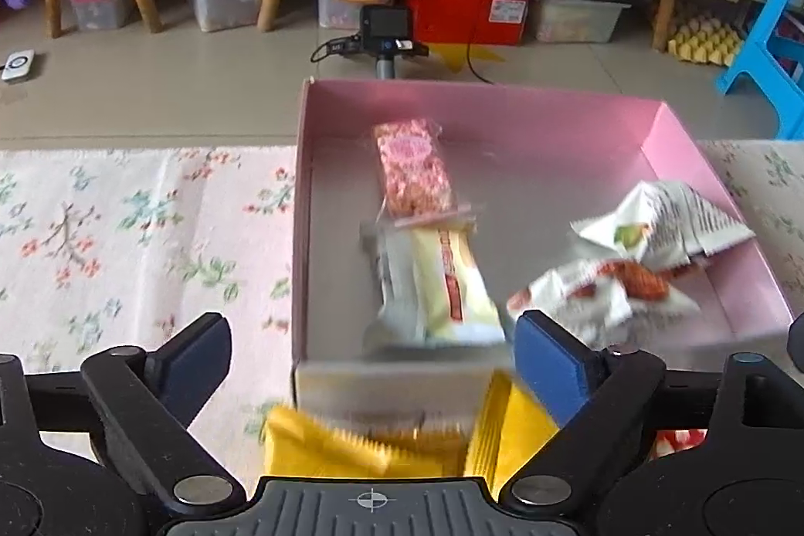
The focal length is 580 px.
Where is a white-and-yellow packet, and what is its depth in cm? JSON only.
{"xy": [439, 279], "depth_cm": 27.3}
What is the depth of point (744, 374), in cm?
8.0
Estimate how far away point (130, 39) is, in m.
1.03
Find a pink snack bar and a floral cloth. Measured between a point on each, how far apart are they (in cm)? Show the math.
Pink snack bar: at (414, 165), depth ~ 30.9 cm
Floral cloth: at (65, 237), depth ~ 29.4 cm
Difference in the image plane ~ 20.1 cm
Depth difference = 30.9 - 29.4 = 1.5 cm
Distance = sqrt(difference in the image plane**2 + depth difference**2) = sqrt(20.1**2 + 1.5**2) = 20.2 cm
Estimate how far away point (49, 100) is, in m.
0.88
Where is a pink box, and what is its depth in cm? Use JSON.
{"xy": [714, 183], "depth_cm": 30.8}
